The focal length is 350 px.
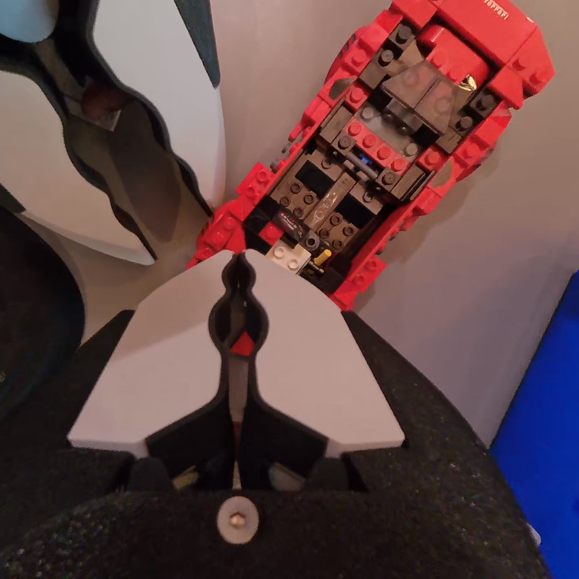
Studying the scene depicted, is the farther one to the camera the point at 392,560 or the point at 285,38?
the point at 285,38

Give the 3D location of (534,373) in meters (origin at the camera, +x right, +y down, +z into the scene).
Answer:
(0.112, 0.039, 0.183)

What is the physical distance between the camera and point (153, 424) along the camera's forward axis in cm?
6.5

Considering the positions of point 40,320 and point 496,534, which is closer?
point 496,534

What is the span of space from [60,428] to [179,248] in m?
0.115

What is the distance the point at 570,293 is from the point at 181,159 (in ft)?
0.602

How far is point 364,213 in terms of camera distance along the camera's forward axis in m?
0.164

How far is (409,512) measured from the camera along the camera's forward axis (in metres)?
0.055

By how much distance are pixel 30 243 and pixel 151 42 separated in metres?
0.111

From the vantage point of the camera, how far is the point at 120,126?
0.508 ft

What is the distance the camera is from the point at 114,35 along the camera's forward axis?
9.0 cm

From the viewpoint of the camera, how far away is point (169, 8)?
0.307 feet

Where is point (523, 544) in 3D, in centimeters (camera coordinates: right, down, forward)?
(3.3, 3.7, 5.7)

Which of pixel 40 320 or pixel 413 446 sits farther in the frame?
pixel 40 320

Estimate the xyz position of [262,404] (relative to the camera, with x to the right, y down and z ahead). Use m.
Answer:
(-0.006, 0.023, 0.071)

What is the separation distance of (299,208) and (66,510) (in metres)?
0.138

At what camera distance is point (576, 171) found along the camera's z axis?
0.583 ft

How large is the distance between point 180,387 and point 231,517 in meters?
0.028

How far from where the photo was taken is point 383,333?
18.1 centimetres

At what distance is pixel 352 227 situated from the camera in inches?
6.57

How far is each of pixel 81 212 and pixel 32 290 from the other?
65mm
